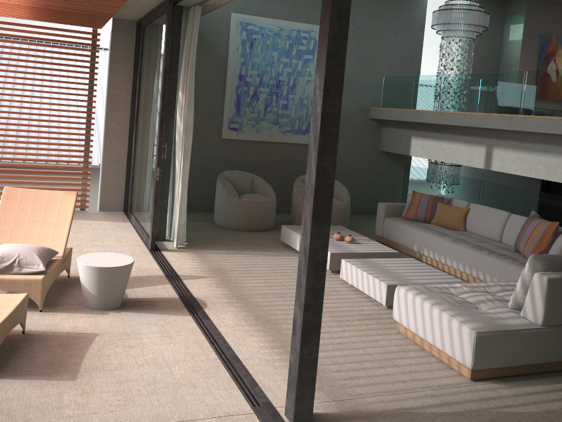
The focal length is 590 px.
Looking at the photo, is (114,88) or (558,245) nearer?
(558,245)

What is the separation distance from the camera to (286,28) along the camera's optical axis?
31.6 feet

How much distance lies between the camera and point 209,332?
4737mm

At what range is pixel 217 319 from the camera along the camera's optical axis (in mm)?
5003

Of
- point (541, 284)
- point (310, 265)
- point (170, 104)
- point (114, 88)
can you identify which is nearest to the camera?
point (310, 265)

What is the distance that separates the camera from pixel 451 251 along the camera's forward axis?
7.07 meters

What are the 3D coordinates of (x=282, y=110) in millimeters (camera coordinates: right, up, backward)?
(34, 1699, -9886)

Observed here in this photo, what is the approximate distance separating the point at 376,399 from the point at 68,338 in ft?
7.31

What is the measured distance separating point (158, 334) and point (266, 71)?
6026mm

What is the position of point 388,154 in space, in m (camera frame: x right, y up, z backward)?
(1.99, 1.05, -10.86)

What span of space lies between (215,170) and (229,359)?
225 inches

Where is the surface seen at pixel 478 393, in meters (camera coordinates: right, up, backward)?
(1.32, -1.21, -4.11)

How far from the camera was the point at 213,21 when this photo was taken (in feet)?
30.1

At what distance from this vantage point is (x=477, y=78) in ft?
27.0

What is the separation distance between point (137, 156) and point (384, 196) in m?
4.83

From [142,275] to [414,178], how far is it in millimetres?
6085

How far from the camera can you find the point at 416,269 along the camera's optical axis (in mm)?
6219

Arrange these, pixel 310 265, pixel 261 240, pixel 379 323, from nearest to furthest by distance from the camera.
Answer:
pixel 310 265, pixel 379 323, pixel 261 240

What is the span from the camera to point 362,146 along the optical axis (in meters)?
10.6

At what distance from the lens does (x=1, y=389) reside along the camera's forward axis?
3.59 metres

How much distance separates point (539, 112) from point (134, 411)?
598cm

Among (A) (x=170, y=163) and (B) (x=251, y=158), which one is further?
(B) (x=251, y=158)

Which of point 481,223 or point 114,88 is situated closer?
point 481,223
